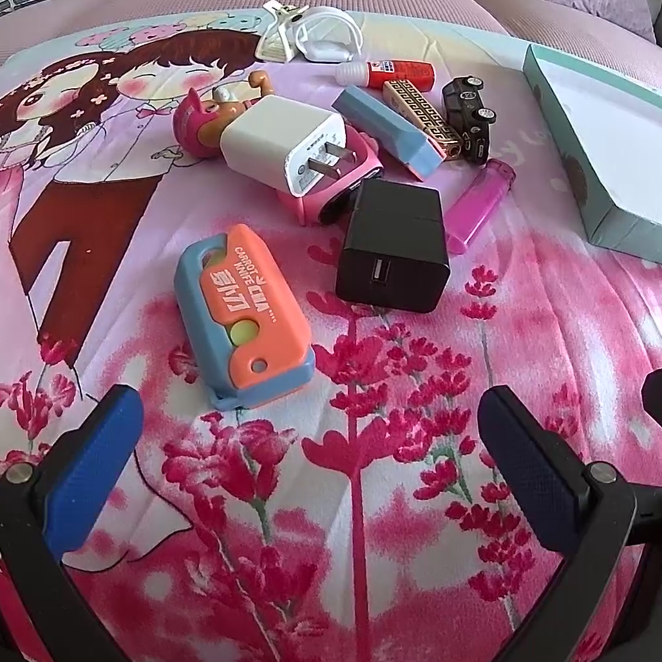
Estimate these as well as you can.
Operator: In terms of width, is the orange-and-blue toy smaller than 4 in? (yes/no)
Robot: yes
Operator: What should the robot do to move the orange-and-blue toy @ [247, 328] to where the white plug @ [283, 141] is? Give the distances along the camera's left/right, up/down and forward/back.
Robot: 0.4 in to the right, then 2.9 in up, then 1.0 in forward
